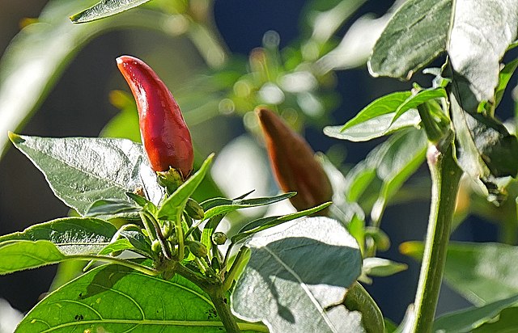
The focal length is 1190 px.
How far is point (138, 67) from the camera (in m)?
0.336
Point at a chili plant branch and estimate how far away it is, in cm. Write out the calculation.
Pixel: (214, 296)
Opposite edges: (180, 263), (240, 330)
Size in the image = √((240 - 180)² + (330 - 263)²) = 90 px
True size ≈ 2.4 cm
Distance = focal length · true size / size in the image = 1190 · 2.4 / 90 = 31.7 cm
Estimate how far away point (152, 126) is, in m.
0.328
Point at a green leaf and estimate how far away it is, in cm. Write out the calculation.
Pixel: (91, 167)
Opposite edges: (11, 140), (162, 190)
Size in the image = √((162 - 11)² + (190 - 140)²) = 159 px
True size ≈ 4.5 cm
Distance = focal length · true size / size in the image = 1190 · 4.5 / 159 = 33.7 cm
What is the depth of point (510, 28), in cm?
30.8
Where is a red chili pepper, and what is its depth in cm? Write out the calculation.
Pixel: (159, 119)
Opposite edges: (129, 56), (183, 175)
Size in the image = √((183 - 129)² + (175 - 56)²) = 131 px
True size ≈ 3.6 cm
Distance = focal length · true size / size in the image = 1190 · 3.6 / 131 = 32.7 cm
